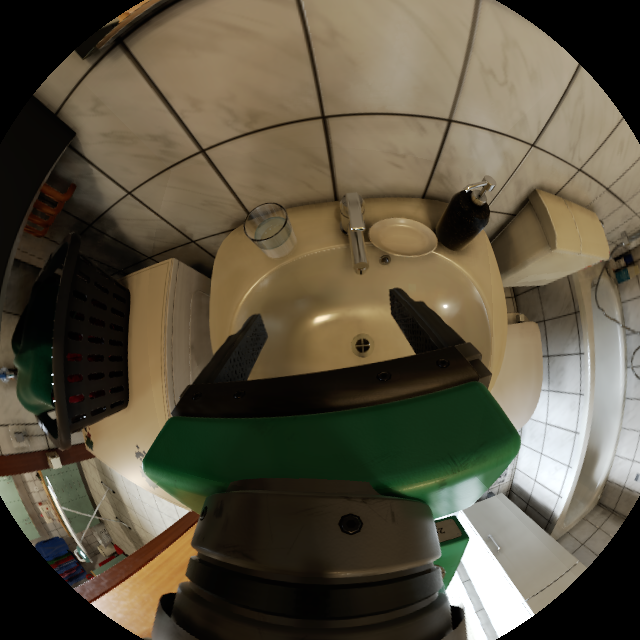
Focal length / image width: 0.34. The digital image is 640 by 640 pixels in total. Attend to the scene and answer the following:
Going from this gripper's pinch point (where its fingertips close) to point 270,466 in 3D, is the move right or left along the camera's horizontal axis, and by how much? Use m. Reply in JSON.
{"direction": "left", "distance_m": 0.017}

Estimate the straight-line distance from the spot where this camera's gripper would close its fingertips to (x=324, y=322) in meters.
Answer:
0.332

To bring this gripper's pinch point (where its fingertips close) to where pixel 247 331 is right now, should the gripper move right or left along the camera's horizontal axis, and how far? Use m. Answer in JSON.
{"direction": "left", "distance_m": 0.058}

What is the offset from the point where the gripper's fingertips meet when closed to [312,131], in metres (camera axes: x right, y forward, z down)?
(-0.016, 0.063, -0.282)

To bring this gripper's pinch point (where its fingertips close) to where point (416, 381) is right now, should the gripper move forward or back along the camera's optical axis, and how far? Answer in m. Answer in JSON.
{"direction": "back", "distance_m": 0.125}

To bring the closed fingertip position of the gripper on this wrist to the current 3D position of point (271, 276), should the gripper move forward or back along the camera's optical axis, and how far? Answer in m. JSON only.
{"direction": "forward", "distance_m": 0.244}

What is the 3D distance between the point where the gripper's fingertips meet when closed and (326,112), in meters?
0.291

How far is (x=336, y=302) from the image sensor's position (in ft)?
1.675

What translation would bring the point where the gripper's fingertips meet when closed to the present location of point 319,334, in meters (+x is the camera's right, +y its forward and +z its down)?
(-0.006, 0.331, 0.039)

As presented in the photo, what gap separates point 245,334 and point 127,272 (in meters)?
0.833

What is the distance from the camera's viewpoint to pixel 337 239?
412 mm

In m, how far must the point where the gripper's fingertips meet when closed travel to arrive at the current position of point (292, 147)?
0.294

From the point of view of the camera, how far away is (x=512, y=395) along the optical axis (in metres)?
0.592

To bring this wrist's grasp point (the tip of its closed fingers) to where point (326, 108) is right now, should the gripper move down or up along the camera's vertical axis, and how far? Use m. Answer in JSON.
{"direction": "up", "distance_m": 0.291}

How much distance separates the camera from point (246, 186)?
35.8 cm

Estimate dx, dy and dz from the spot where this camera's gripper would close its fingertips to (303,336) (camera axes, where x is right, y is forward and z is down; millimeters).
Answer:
(-43, 327, 44)

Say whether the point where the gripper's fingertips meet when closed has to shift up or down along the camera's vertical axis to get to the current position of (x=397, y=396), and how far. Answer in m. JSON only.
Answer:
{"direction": "down", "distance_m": 0.027}

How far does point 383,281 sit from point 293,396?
1.477 feet

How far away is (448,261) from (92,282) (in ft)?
2.391

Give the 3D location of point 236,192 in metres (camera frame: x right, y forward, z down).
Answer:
(-0.168, 0.369, -0.256)
